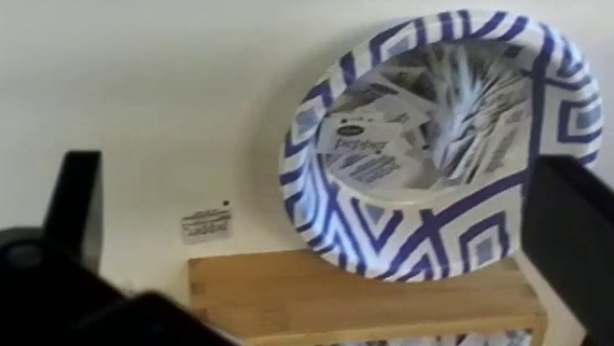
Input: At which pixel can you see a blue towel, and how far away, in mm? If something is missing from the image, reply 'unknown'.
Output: unknown
Input: Give a pixel on the rectangular wooden box, and its distance along the optical axis in mm. If something is missing from the image, reply 'unknown'.
Output: [319, 296], 424 millimeters
Input: Given pixel [596, 57] and pixel [568, 235], return the one farther from the camera. Use a full sentence.
Output: Between pixel [596, 57] and pixel [568, 235], the more distant from the lens is pixel [596, 57].
